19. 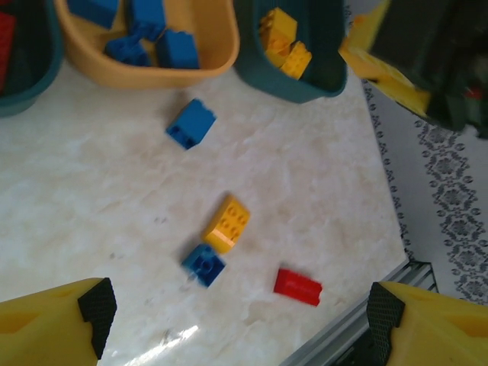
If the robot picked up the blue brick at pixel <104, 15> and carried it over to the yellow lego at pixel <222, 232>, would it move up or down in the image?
down
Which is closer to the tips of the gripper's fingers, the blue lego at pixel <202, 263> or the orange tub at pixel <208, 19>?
blue lego
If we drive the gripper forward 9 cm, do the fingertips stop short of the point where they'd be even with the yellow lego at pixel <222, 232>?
yes
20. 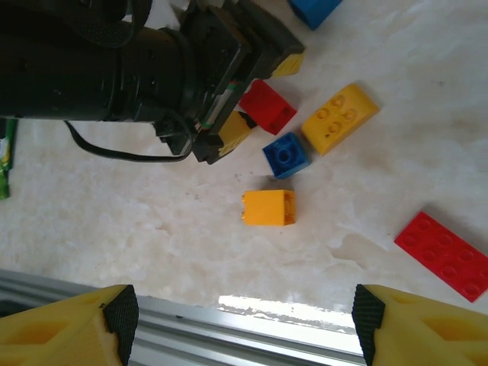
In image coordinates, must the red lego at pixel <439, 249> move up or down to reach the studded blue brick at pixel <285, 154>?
up
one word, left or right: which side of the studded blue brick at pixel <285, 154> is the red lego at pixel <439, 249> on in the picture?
right
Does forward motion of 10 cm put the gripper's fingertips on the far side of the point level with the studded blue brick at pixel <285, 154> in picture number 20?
no
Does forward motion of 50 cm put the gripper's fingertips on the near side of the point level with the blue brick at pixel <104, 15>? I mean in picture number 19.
no
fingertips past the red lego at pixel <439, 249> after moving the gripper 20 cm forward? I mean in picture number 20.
yes
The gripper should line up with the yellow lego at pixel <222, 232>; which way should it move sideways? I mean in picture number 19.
left
